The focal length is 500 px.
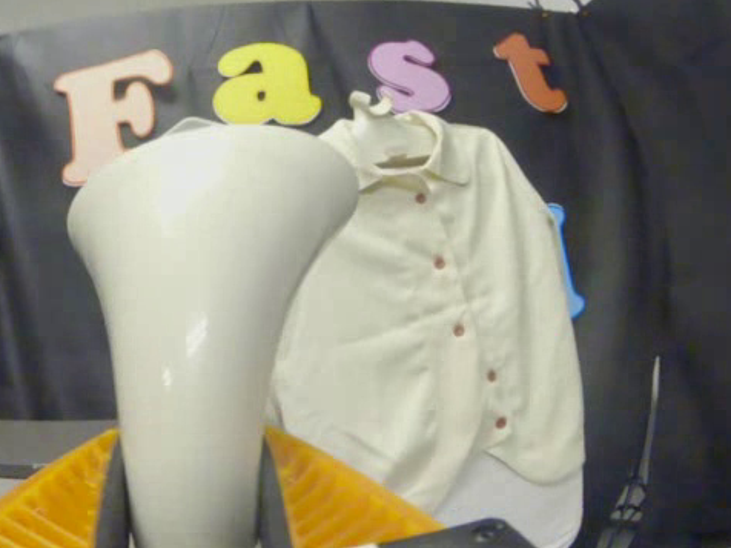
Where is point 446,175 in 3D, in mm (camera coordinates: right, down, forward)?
(119, -152, 695)

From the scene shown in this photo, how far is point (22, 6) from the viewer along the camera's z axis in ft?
5.395

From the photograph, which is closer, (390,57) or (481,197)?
(481,197)

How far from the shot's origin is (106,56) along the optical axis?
0.930m

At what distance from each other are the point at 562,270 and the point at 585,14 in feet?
3.951

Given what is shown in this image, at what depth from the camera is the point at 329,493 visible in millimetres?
109

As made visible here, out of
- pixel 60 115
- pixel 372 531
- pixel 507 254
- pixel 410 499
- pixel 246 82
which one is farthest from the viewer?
pixel 246 82

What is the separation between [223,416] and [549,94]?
4.588 feet

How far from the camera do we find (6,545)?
0.066m

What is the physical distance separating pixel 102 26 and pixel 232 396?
123.9 centimetres

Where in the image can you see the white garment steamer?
(200,293)

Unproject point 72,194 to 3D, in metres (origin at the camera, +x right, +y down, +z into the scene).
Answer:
(-0.570, -0.177, 0.858)

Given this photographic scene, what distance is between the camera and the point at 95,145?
0.881 meters

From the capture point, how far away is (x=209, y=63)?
1.013 m

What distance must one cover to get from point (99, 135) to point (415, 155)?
650 millimetres

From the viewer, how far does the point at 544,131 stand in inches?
48.35

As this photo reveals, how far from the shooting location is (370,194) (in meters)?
0.659

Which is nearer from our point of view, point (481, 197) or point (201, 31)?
point (481, 197)
